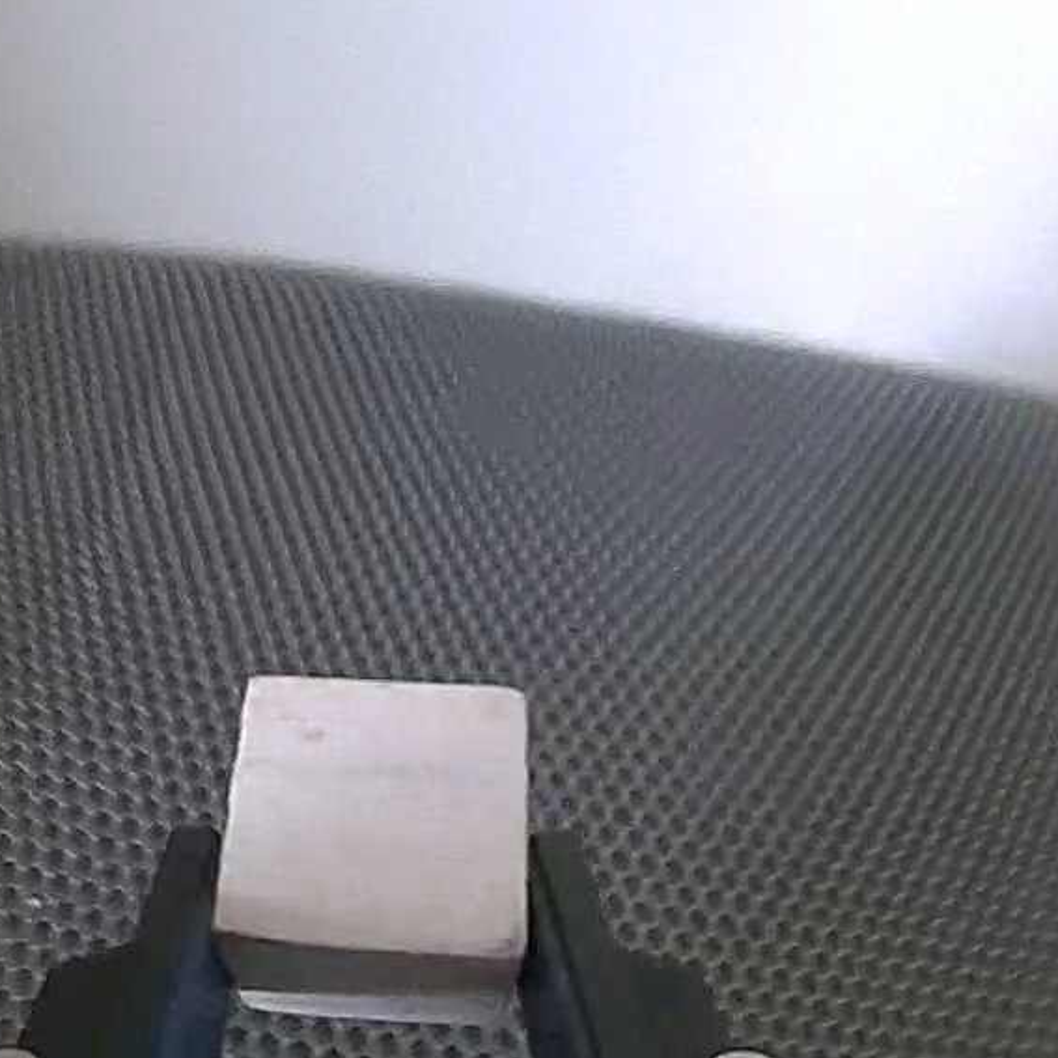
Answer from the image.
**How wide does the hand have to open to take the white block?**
3.1 cm

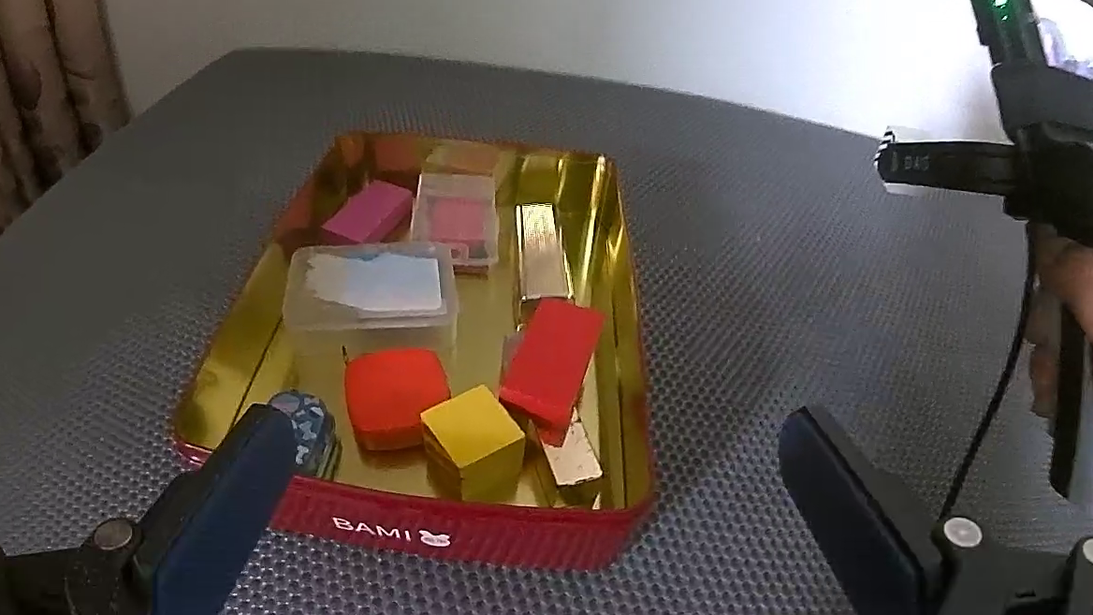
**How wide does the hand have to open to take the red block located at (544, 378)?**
3.2 cm

